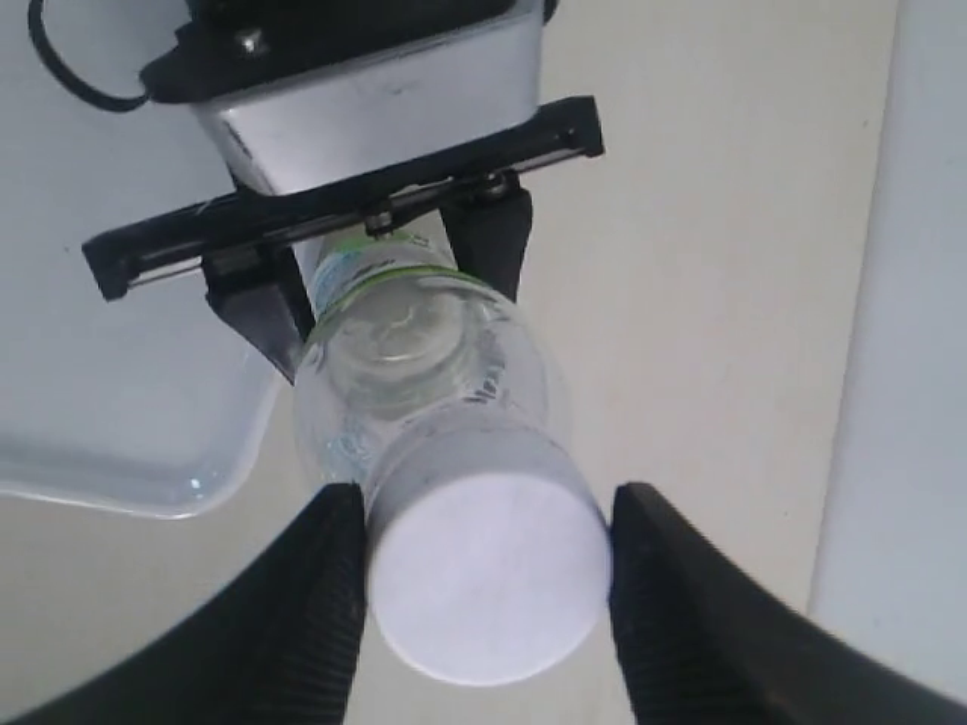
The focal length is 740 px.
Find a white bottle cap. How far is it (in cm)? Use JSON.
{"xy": [472, 615], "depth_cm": 7.9}
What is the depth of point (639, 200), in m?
0.393
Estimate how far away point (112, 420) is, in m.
0.310
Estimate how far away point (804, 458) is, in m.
0.459
